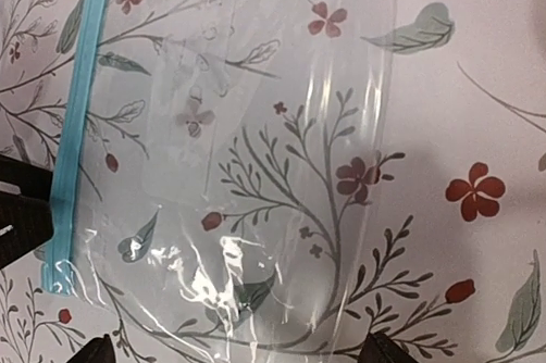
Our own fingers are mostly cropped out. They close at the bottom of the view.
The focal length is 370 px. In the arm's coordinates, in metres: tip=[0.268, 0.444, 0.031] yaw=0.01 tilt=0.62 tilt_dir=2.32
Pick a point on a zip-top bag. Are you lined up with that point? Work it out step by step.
Zip-top bag: pixel (242, 114)
Spot straight below the gripper: (269, 323)
Offset right in the image ≈ -0.008 m
Offset up in the image ≈ 0.069 m
Image right, in the arm's axes = (cos(yaw), sin(yaw)) = (cos(0.01), sin(0.01)) = (1.000, 0.010)
Image up, in the arm's axes = (-sin(yaw), cos(yaw)) = (-0.010, 1.000)
Move = offset right · image right + offset up · image up = -0.008 · (1.000, 0.010) + 0.069 · (-0.010, 1.000) = (-0.009, 0.069) m
Target = tip + move = (0.268, 0.444) + (-0.009, 0.069) = (0.259, 0.513) m
Distance to move = √((-0.009)² + 0.069²) = 0.070 m
Lined up (within 0.02 m)? 0.070 ≥ 0.02, so no
